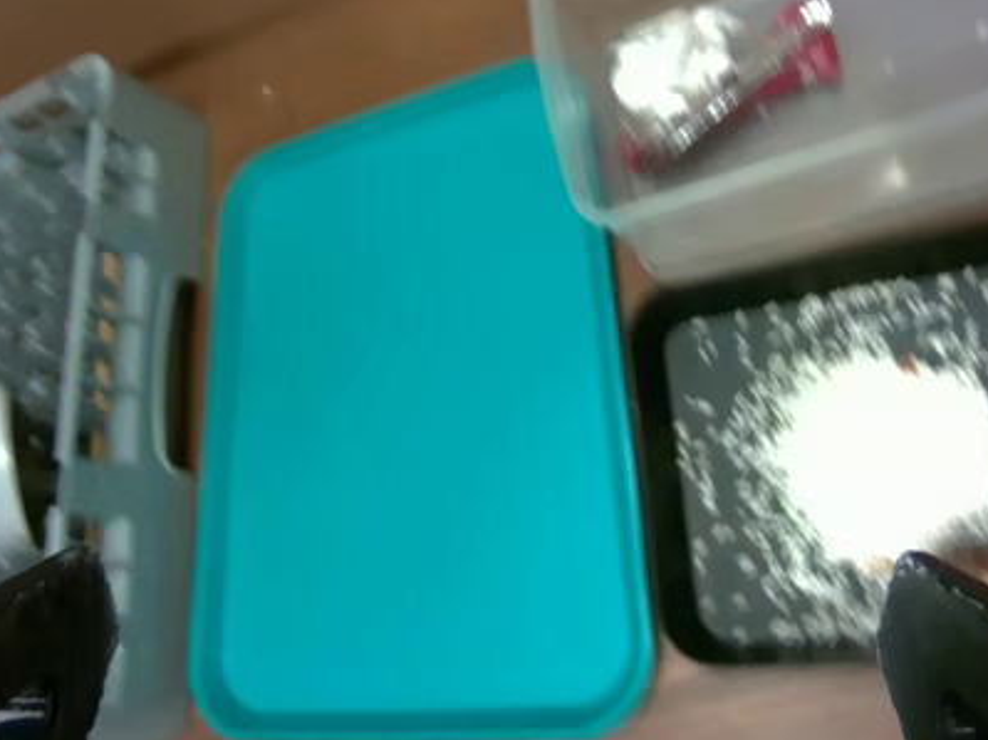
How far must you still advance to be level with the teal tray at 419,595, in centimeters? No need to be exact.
Approx. 28 cm.

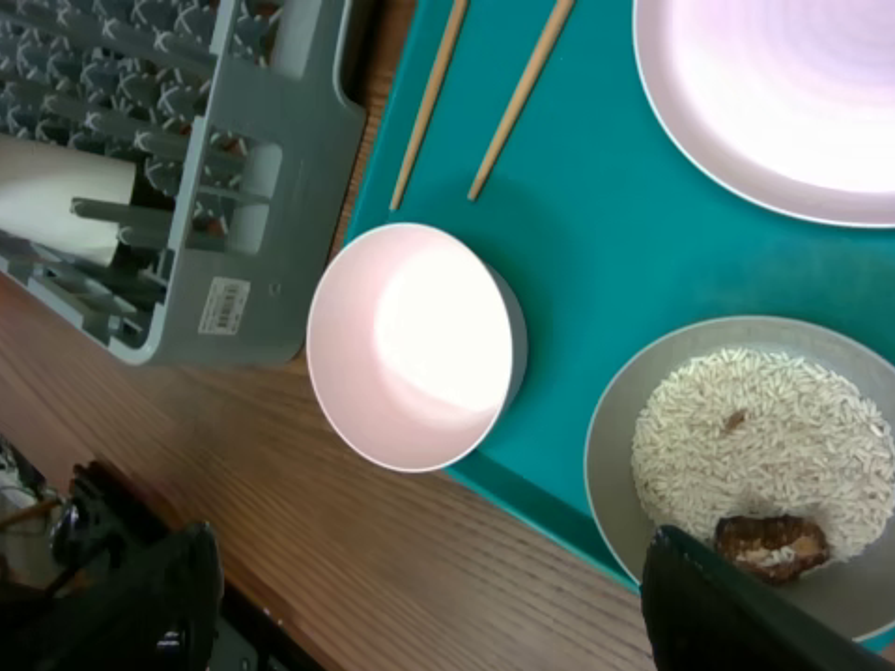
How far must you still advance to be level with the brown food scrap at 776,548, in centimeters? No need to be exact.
Approx. 10 cm.

